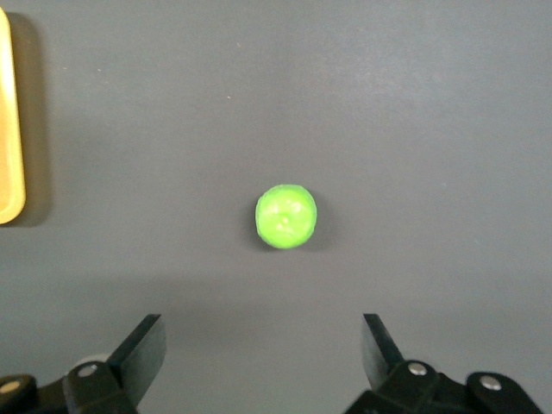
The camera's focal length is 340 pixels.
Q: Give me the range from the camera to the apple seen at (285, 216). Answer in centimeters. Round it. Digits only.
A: 36
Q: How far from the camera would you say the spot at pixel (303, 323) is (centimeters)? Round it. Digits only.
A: 45
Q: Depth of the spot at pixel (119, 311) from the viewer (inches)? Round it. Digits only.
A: 18
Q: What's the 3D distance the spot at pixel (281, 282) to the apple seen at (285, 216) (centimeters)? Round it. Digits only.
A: 12
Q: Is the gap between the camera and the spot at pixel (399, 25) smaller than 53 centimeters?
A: Yes
